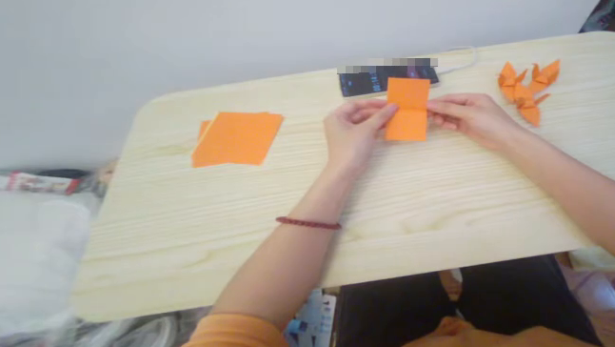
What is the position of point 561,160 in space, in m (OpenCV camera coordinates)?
(0.245, -0.012, 0.245)

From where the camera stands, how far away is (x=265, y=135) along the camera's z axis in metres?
0.45

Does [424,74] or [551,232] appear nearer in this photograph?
[551,232]

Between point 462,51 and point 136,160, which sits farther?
point 136,160

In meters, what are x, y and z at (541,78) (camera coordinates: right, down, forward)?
(0.308, -0.168, 0.323)

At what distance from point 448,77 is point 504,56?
95 mm

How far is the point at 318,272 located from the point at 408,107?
0.25 m

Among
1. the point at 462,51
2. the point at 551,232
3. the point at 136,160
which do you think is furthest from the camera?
the point at 136,160

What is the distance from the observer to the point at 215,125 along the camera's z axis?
1.602 ft

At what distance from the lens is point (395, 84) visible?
322 millimetres

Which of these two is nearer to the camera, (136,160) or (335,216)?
(335,216)

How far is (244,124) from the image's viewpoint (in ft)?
1.55

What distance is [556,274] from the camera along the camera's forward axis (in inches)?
15.06

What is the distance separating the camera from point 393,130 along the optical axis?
0.34 metres

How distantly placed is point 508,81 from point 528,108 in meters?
0.06

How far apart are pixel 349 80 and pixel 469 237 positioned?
12.80 inches

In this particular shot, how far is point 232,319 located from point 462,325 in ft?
0.96

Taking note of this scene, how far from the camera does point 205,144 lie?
1.565ft

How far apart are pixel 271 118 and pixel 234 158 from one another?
8.9 cm

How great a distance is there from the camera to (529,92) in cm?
32.5

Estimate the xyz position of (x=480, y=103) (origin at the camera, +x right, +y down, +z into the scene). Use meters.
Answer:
(0.188, -0.103, 0.293)

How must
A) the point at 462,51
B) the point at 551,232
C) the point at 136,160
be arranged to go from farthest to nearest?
the point at 136,160
the point at 462,51
the point at 551,232

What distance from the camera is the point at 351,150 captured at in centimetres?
32.6
